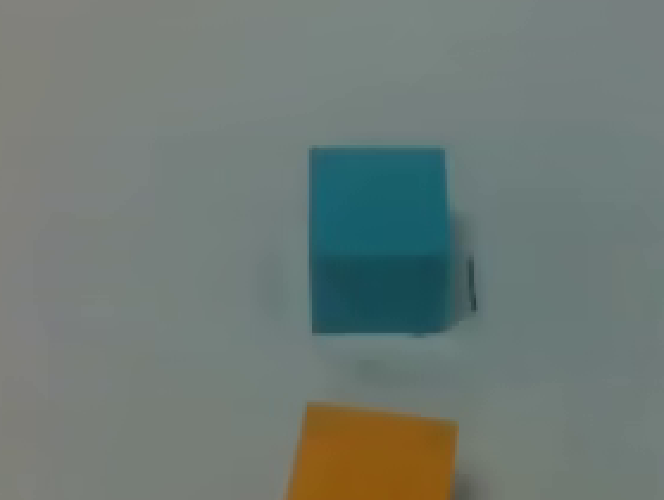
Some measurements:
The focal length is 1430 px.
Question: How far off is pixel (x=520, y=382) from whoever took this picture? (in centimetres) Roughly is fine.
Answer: 42 centimetres

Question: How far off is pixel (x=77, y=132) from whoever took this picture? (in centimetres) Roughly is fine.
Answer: 49 centimetres

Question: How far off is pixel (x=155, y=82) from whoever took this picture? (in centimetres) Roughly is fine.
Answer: 50 centimetres

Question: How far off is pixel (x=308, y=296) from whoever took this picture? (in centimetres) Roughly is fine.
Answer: 44 centimetres

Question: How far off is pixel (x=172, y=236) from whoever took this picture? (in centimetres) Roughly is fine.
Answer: 46 centimetres

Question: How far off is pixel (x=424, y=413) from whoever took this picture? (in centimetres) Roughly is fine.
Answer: 42 centimetres

